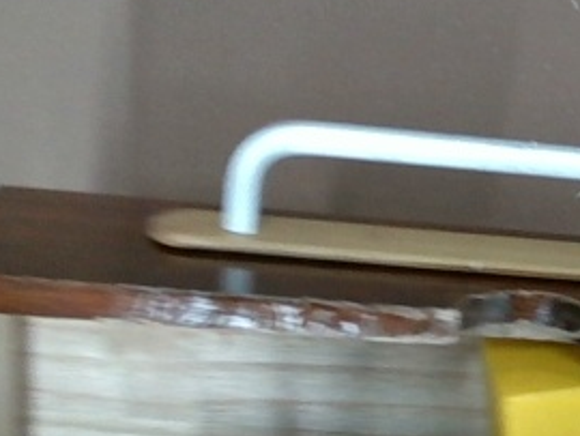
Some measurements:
1. Looking at this photo, would you say the spot at (x=493, y=192) is nearer to the camera than the spot at (x=523, y=256)? Write 1 for yes and 0 for no.
0
2. Relative to the camera, is the handle located at (x=516, y=157) nearer than the spot at (x=181, y=353)? Write 1 for yes and 0 for no.
1
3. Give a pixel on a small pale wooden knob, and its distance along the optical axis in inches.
not in this picture
